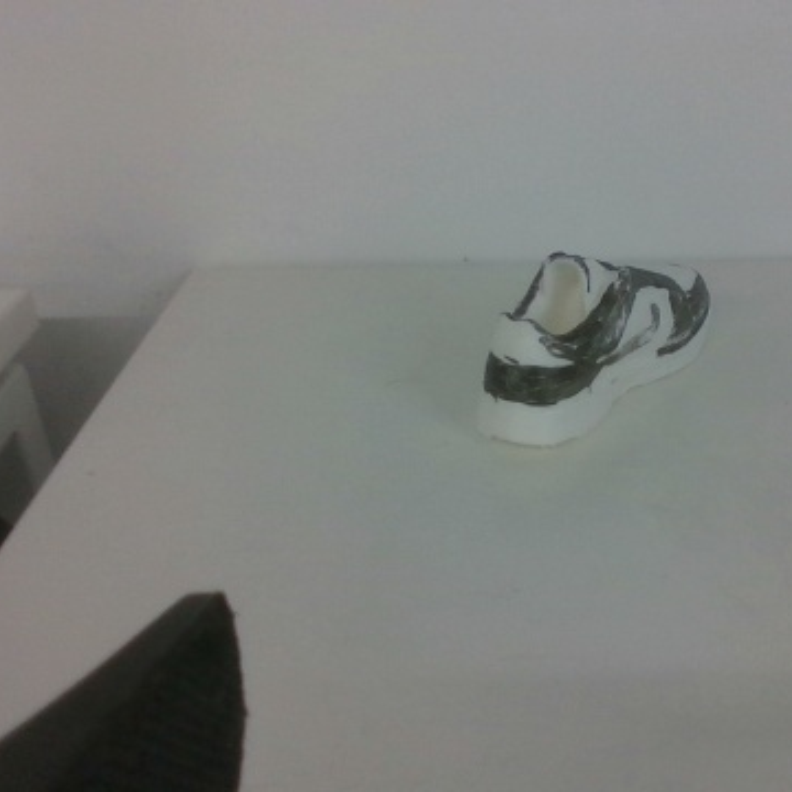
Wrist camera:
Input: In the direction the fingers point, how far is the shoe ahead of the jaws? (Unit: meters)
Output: 0.315 meters
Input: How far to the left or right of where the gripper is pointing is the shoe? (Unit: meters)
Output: right 0.033 meters
